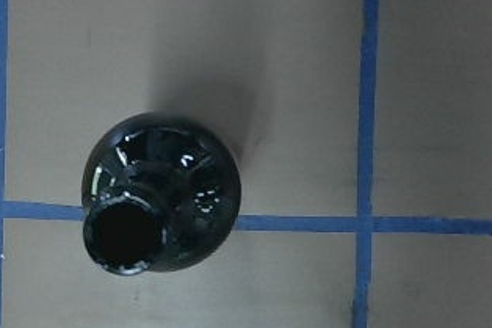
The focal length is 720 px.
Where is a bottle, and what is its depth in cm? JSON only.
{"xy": [157, 160], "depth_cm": 30.9}
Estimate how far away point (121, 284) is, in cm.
47.8
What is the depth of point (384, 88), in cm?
46.4
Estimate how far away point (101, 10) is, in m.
0.469
